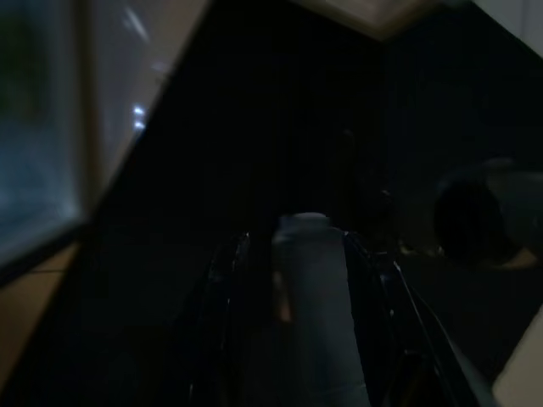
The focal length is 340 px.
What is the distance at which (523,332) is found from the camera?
30.49 inches

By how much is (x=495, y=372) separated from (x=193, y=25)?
0.95 meters

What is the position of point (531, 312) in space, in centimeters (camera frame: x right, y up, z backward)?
(59.4, -24.6, -77.2)

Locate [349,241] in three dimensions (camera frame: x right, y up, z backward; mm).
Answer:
(23, -11, -102)

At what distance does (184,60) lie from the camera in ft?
1.82

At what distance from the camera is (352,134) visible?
23.78 inches

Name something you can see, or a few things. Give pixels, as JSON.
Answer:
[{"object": "pale grey cylindrical bottle", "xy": [310, 305]}]

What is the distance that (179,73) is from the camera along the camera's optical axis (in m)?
0.56

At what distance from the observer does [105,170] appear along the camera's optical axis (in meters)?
0.55

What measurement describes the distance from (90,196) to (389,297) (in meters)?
0.57

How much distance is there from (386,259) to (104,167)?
555 millimetres

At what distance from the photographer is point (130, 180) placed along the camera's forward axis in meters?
0.56

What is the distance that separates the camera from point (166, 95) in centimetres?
55.6

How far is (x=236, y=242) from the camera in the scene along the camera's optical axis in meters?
0.10

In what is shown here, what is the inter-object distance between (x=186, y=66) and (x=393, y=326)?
573 millimetres
